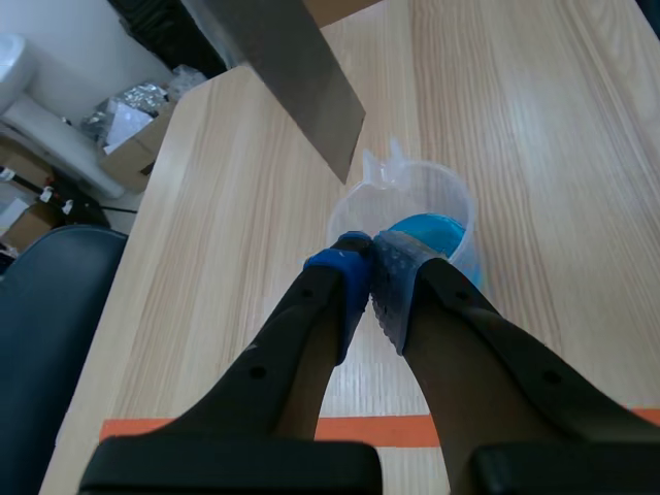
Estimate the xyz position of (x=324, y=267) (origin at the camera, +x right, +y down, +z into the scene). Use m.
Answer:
(-0.002, 0.003, 0.101)

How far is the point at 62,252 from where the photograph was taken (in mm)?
510

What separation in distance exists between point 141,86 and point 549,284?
229.4 cm

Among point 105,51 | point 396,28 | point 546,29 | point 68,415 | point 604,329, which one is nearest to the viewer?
point 604,329

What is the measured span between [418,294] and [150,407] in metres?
0.368

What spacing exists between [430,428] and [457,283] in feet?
0.673

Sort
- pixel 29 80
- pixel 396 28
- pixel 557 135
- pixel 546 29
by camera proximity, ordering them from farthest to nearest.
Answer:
pixel 29 80 → pixel 396 28 → pixel 546 29 → pixel 557 135

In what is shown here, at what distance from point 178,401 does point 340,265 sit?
33.2cm

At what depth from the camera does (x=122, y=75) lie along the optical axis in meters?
2.113

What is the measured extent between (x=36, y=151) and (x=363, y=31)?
2.085 metres

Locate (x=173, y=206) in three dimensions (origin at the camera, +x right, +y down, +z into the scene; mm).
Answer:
(-211, -63, 533)

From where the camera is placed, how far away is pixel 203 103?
63.9cm

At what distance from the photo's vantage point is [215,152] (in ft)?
1.811

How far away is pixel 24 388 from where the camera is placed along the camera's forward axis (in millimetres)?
465

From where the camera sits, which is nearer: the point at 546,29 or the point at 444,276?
the point at 444,276

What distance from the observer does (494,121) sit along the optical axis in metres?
0.366

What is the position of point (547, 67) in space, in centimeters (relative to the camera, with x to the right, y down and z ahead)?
(19.6, -17.2, 36.9)

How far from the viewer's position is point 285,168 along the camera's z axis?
0.467 meters

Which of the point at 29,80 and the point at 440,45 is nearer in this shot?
the point at 440,45

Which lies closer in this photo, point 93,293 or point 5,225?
point 93,293

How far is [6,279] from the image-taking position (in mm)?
483

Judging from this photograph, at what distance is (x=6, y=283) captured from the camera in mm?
483

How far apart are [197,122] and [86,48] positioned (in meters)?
1.861
